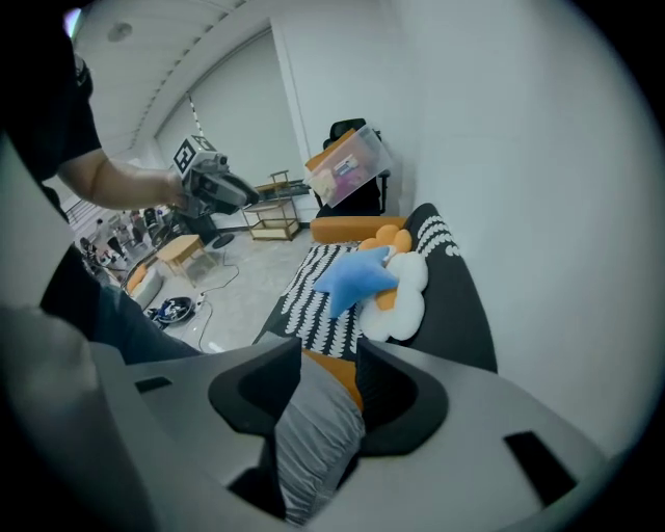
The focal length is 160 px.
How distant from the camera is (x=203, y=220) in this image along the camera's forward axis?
86.77 inches

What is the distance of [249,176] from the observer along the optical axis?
177.6cm

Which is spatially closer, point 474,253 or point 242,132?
point 474,253

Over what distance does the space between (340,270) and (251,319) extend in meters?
0.911

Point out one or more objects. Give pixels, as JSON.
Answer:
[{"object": "ribbed grey cloth", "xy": [313, 436]}, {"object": "clear storage box", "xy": [347, 166]}]

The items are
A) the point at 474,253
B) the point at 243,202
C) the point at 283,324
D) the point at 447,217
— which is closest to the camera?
the point at 243,202

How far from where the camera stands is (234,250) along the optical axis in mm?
1947

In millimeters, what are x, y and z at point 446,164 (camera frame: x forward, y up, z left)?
(442, 364, -416)

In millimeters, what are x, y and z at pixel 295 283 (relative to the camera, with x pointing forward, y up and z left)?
(776, -95, 184)

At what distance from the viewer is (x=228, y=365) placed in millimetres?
58

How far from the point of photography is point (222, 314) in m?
1.143

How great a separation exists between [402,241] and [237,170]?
2.255 m

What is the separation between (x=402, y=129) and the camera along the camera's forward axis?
0.985 metres

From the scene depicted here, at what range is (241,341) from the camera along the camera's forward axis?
94.5cm

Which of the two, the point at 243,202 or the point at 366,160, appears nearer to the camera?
the point at 243,202

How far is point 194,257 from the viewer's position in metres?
2.041

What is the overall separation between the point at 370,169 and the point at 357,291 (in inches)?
34.54

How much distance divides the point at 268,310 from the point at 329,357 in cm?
87.7
